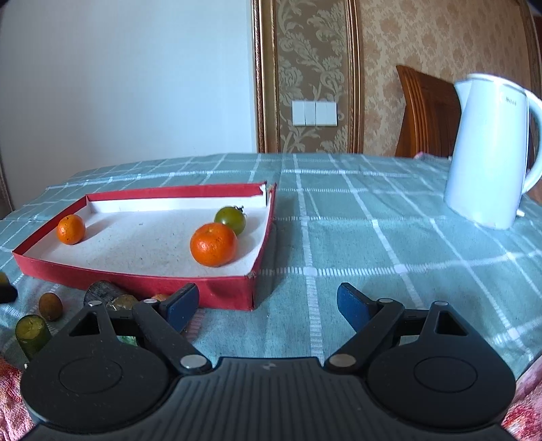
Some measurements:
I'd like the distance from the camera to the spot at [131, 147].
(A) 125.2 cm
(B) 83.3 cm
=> B
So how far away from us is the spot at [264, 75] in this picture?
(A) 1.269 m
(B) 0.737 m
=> B
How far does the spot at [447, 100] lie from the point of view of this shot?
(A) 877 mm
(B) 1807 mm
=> A
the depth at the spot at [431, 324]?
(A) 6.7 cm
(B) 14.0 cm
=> A
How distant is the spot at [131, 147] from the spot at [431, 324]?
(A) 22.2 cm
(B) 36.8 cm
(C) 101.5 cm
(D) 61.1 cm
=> C
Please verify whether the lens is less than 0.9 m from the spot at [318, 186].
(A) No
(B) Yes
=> B
